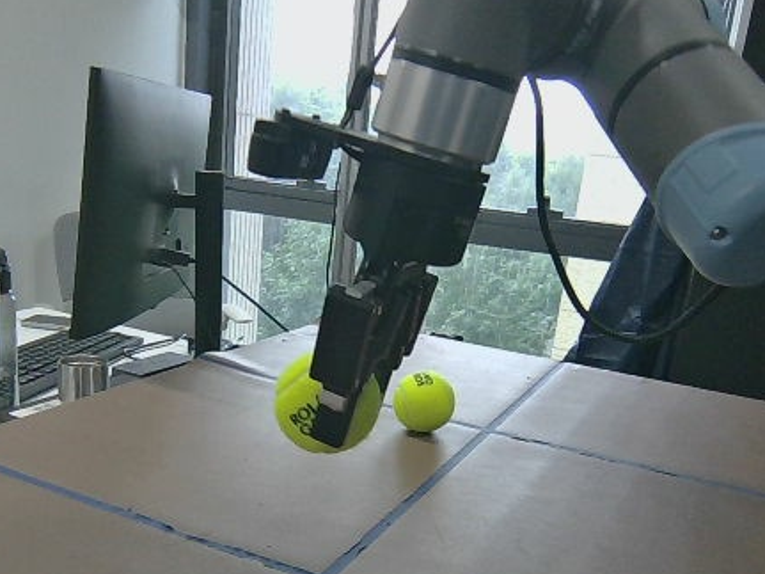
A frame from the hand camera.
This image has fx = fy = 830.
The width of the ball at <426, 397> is 6.2cm.
